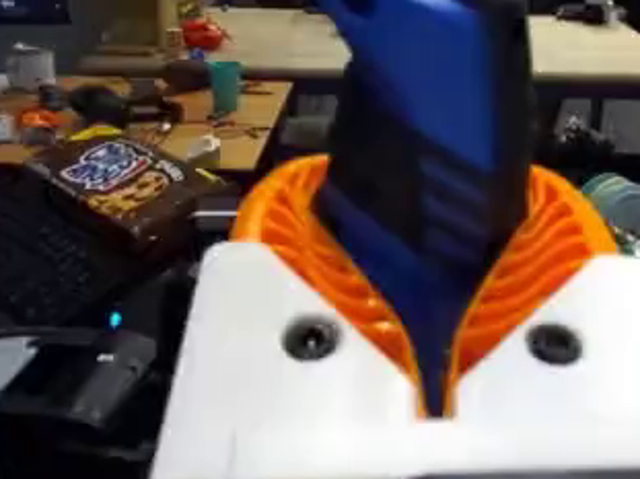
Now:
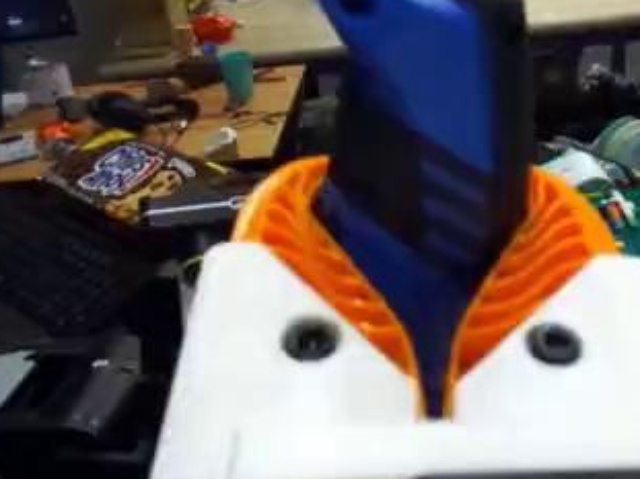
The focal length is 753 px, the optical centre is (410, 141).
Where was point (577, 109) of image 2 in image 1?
[554, 160]
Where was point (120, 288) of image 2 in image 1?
[95, 285]
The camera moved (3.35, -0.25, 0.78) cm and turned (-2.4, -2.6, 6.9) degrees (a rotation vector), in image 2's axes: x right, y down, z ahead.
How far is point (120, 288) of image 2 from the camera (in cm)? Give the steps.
Same point in image 1: (95, 285)
Lens distortion: small
Without the rotation = (95, 285) rotated by (2.4, 2.6, -6.9) degrees = (154, 284)
Parallax in x = 154 - 120 = 34 px
Pixels from centre = 154 - 410 = -256 px
Depth = (focal length × move right - pixels from centre × move ahead) / parallax = (753 × 3.35 - (-256) × 0.78) / 34 = (2522.55 - (-199.68)) / 34 = 2722.23 / 34 = 80.1 cm
